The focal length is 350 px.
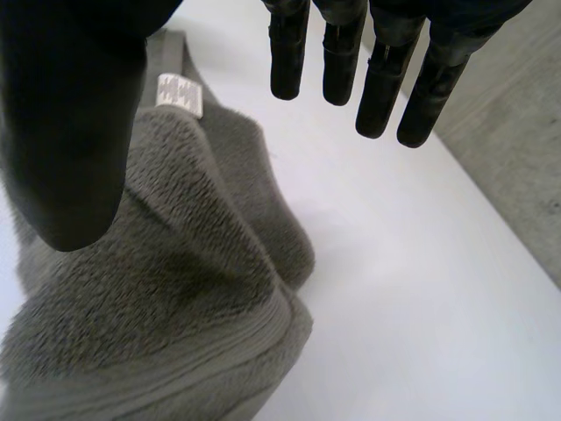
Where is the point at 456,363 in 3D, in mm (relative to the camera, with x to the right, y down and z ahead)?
(173, 151, 332)

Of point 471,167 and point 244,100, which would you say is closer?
point 244,100

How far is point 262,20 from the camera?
0.584m

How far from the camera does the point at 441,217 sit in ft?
1.627

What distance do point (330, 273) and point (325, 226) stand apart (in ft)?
0.180

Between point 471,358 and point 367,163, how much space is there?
0.856 ft

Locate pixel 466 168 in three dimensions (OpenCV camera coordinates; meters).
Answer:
(0.359, -0.073, 0.650)

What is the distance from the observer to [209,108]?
30.8 centimetres

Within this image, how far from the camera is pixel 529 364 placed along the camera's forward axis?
390 millimetres

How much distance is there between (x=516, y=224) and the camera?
59.8 centimetres

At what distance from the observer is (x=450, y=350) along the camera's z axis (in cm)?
34.0

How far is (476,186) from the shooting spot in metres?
0.637

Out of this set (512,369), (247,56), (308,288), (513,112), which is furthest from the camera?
(513,112)

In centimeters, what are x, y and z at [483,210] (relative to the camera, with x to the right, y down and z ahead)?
(35.5, 0.4, 59.1)

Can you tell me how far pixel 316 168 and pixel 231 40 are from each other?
9.34 inches

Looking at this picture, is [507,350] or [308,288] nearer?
[308,288]

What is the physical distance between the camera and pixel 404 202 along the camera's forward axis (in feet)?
1.536

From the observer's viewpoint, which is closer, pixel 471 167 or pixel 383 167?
pixel 383 167

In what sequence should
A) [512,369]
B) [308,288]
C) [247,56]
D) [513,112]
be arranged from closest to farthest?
[308,288] < [512,369] < [247,56] < [513,112]

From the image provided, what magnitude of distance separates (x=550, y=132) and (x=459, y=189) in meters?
0.157

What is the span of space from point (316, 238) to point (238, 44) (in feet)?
1.049

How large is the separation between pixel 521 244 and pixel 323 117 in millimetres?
413

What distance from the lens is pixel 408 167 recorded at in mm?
536
